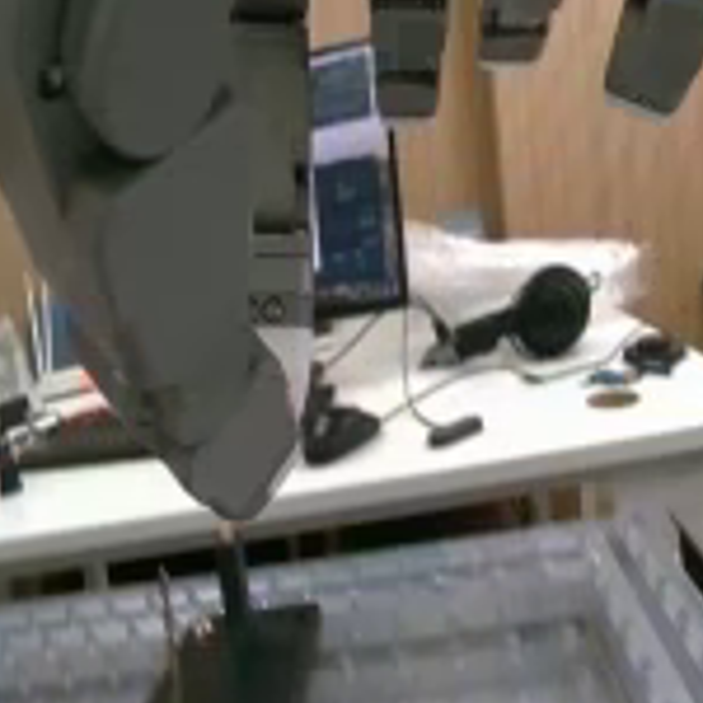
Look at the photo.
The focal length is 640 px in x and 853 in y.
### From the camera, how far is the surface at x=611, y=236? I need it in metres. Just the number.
2.405

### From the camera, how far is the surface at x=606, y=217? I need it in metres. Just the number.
2.398

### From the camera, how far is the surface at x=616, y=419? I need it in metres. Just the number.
0.692

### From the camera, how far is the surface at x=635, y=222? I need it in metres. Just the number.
2.398

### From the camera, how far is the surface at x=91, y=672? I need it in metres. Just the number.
0.367

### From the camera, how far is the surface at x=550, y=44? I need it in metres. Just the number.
2.367

